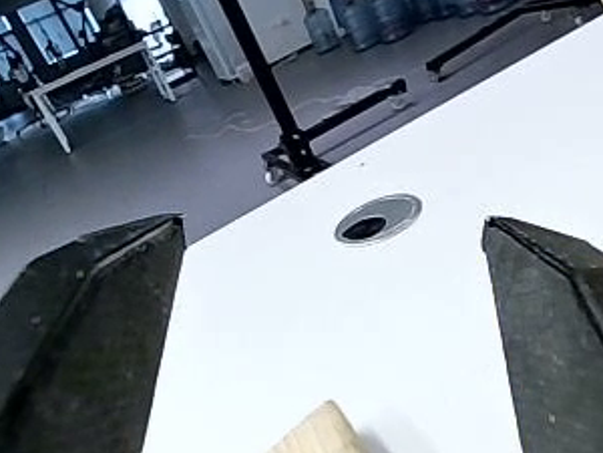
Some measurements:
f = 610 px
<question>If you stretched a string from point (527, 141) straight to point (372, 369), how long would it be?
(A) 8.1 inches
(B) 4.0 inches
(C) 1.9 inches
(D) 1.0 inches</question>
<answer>(A)</answer>
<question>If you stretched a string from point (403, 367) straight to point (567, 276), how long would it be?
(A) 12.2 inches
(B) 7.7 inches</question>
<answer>(B)</answer>
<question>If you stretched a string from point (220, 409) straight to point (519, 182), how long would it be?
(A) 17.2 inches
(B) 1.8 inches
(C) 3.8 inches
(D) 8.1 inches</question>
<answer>(D)</answer>
